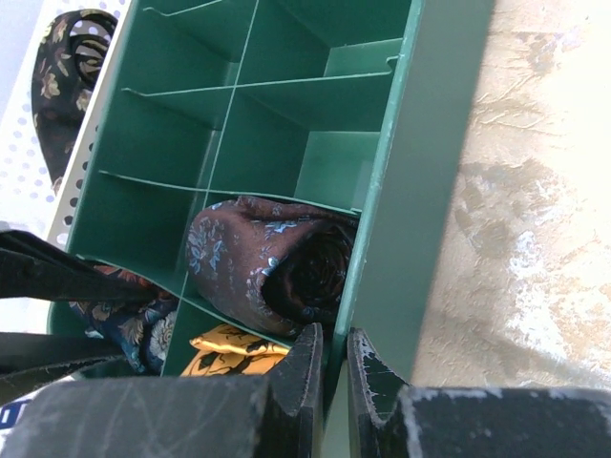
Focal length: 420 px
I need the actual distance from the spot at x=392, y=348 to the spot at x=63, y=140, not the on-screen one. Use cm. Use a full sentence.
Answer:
The segment joining the spot at x=392, y=348 and the spot at x=63, y=140 has a length of 42.4 cm.
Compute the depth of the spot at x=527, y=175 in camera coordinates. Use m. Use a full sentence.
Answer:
The distance from the camera to the spot at x=527, y=175 is 0.187 m.
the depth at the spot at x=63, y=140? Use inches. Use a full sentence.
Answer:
The z-distance from the camera to the spot at x=63, y=140 is 17.8 in.
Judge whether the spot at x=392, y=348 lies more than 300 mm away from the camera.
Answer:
nope
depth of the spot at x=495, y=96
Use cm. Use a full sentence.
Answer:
From the lens, the spot at x=495, y=96 is about 20.4 cm away.
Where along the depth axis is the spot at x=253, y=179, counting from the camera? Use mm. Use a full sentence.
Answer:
In this image, the depth of the spot at x=253, y=179 is roughly 251 mm.
